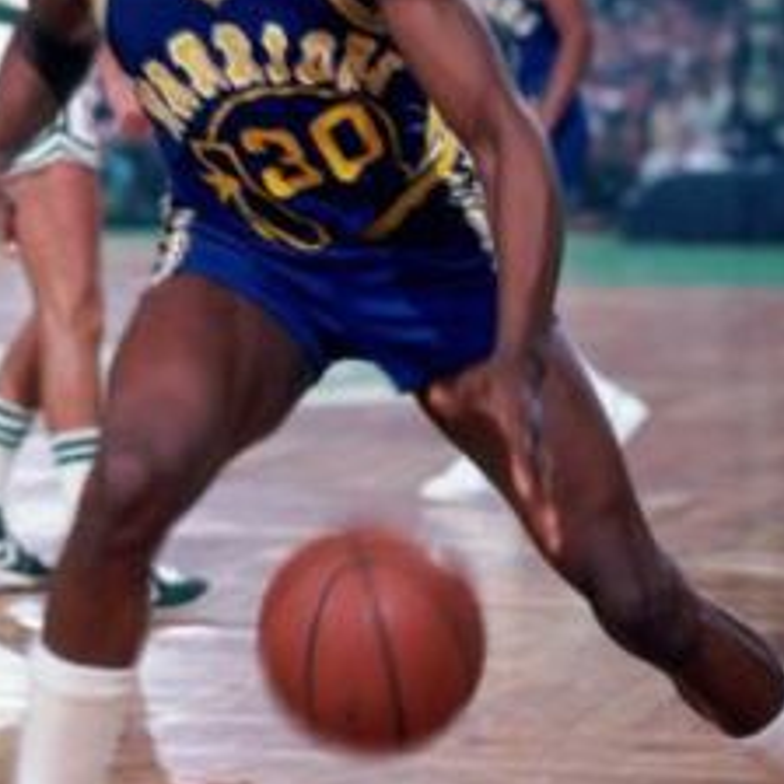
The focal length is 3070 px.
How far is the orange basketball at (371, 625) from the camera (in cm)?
409.0
